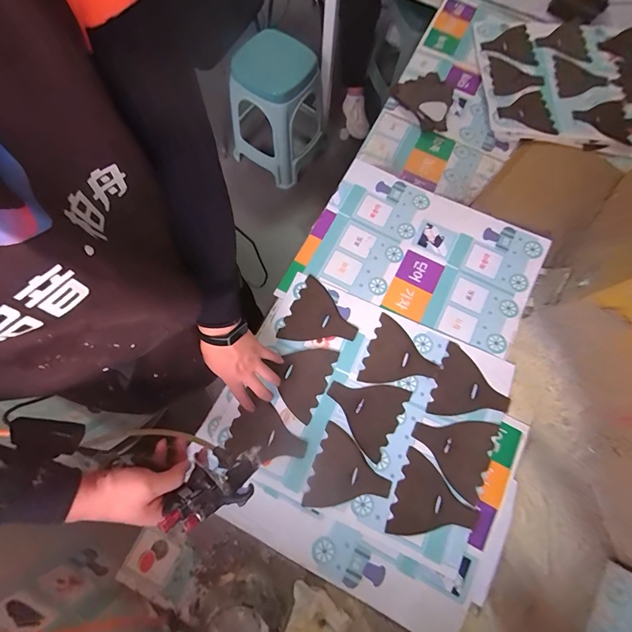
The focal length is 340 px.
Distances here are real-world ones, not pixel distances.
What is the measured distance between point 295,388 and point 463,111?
0.805 metres

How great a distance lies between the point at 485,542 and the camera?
0.562 metres

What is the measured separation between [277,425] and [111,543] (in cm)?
36.9

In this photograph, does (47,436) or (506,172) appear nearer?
(47,436)

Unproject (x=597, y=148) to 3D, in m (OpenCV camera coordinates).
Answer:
(0.706, -0.420, 0.860)

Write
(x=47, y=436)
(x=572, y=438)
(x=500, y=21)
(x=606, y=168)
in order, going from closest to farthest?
1. (x=47, y=436)
2. (x=572, y=438)
3. (x=606, y=168)
4. (x=500, y=21)

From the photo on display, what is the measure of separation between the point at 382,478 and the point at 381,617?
7.79 inches

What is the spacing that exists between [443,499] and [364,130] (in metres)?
1.636

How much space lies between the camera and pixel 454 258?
0.727 m

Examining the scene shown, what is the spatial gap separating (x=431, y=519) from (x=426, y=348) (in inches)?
11.36

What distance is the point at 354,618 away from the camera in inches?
20.87

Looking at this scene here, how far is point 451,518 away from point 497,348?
314mm

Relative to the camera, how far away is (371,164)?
0.795 m

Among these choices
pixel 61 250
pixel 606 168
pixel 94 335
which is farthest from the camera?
pixel 606 168

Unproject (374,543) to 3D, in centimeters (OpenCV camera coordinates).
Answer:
(9.6, 37.2, 56.1)

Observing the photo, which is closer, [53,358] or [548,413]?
[53,358]

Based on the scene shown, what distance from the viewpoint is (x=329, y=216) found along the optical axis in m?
0.746

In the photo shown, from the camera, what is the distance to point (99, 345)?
0.365m

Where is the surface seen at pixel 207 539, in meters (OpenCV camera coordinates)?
(-0.174, 0.359, 0.550)

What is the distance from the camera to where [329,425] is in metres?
0.611

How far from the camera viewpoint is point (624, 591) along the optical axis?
526 mm

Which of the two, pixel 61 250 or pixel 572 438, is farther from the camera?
pixel 572 438

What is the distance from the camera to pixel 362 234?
0.735 metres
